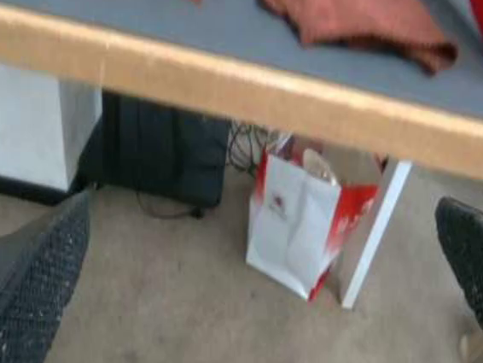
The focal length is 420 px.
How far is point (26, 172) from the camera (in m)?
1.18
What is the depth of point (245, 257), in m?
1.23
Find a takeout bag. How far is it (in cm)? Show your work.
Position in the image: (303, 217)
Endpoints: (284, 284), (318, 177)
Apparent size = √((318 − 284)² + (284 − 177)²) = 112 px
True size ≈ 27.7 cm
Distance = focal length × true size / apparent size = 420 × 27.7 / 112 = 103.9 cm
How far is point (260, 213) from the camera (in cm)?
112.5
